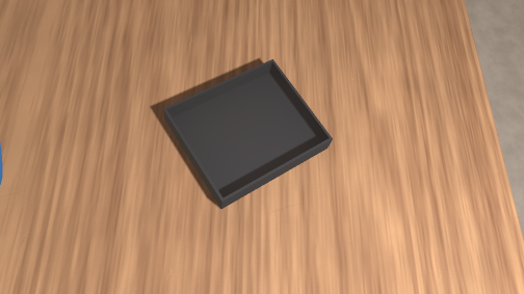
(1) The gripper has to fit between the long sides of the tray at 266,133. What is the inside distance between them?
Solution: 7.1 centimeters
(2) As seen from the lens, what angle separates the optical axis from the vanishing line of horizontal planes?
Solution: 63 degrees
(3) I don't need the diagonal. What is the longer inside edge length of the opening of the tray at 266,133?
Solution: 8.4 centimeters
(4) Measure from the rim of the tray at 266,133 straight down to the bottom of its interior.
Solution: 1.3 centimeters
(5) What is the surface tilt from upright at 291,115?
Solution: 90 degrees
